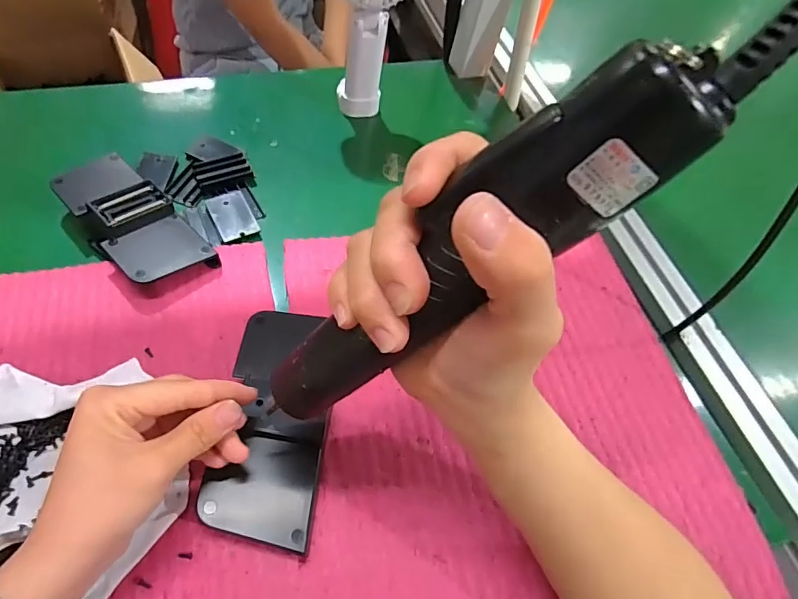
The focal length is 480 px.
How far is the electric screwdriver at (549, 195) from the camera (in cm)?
18.5
